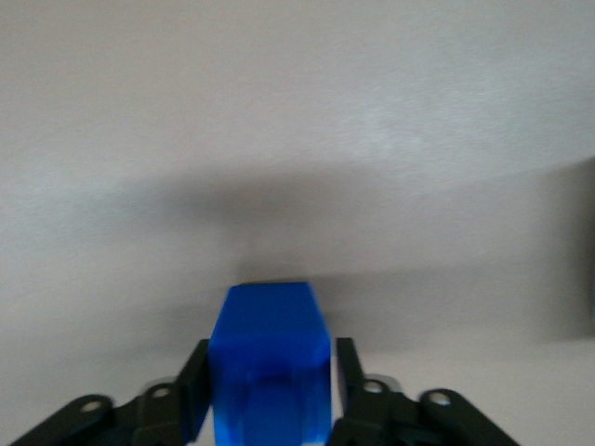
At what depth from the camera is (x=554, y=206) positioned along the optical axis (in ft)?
0.616

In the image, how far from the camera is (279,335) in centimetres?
13.5

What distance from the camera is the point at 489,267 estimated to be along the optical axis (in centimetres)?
19.5

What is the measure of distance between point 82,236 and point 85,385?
9.4 centimetres

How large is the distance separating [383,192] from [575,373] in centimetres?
15.2

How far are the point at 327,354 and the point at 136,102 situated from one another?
0.522 ft

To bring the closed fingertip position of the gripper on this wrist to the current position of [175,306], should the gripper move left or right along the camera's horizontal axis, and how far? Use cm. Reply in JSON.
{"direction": "left", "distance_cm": 6.4}

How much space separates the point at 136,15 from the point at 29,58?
0.205 ft

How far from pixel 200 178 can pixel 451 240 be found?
140 millimetres

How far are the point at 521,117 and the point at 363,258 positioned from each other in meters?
0.108

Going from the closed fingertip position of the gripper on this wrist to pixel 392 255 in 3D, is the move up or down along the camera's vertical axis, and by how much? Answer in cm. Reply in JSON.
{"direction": "up", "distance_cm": 3.6}

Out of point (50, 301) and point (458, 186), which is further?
point (50, 301)

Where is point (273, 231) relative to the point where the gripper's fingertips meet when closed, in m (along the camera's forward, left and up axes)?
(0.042, 0.006, 0.049)

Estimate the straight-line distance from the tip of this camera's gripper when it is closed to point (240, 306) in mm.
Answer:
26

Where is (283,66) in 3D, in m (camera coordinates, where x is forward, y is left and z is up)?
(0.183, 0.010, 0.080)

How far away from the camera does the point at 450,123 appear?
184 millimetres

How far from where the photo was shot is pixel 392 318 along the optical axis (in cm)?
20.3

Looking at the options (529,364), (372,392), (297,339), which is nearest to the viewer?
(372,392)

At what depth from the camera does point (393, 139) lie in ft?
0.611

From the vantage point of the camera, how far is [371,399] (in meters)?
0.100

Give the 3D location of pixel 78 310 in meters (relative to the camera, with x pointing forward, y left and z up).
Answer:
(0.211, 0.133, -0.052)

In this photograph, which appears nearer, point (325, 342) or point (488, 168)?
point (325, 342)

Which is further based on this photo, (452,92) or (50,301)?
(50,301)

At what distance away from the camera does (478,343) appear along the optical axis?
20.3cm

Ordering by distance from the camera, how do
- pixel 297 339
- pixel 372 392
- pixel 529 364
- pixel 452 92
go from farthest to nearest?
1. pixel 529 364
2. pixel 452 92
3. pixel 297 339
4. pixel 372 392

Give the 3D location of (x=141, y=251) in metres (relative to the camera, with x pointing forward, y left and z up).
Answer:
(0.203, 0.091, -0.016)

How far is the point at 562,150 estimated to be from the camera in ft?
0.600
